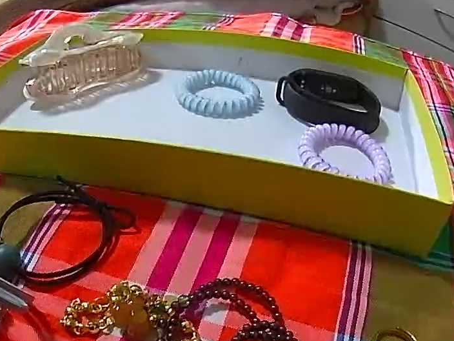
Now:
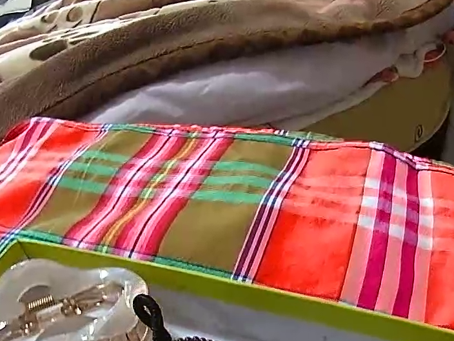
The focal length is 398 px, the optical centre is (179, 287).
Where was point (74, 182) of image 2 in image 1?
hidden
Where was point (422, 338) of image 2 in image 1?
[291, 48]
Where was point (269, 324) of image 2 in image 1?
[208, 53]
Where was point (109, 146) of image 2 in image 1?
[99, 19]
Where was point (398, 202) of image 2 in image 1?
[285, 31]
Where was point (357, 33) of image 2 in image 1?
out of view
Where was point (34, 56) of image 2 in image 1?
out of view
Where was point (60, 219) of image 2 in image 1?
hidden
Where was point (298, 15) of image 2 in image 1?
out of view
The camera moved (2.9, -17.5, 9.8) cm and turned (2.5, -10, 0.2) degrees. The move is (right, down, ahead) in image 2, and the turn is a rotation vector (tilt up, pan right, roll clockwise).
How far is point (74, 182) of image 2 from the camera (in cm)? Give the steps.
Match in image 1: hidden, so can't triangulate
Depth by eye: about 26.9 cm
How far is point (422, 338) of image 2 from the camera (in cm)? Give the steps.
Match in image 1: (291, 48)
Lens distortion: too large to triangulate
Depth by eye: about 12.4 cm
